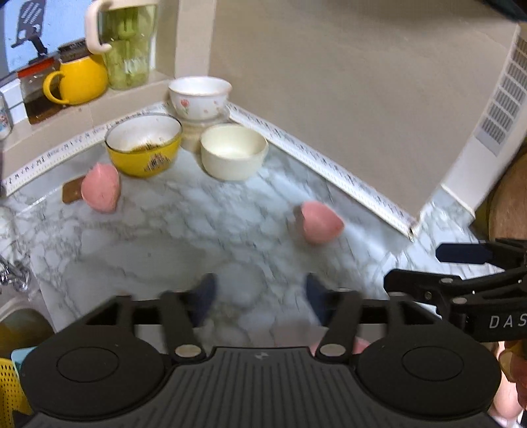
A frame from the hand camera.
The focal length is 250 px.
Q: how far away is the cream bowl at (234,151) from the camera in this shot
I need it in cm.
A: Approximately 45 cm.
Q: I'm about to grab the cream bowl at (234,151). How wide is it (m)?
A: I'd estimate 0.11 m.
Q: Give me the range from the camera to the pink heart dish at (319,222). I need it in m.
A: The camera is 0.37 m from the pink heart dish at (319,222).
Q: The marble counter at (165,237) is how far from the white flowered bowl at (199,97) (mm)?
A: They're about 223 mm apart.
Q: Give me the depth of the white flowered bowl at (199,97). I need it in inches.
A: I'd say 14 in.
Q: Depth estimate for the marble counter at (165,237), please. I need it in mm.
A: Roughly 317 mm.
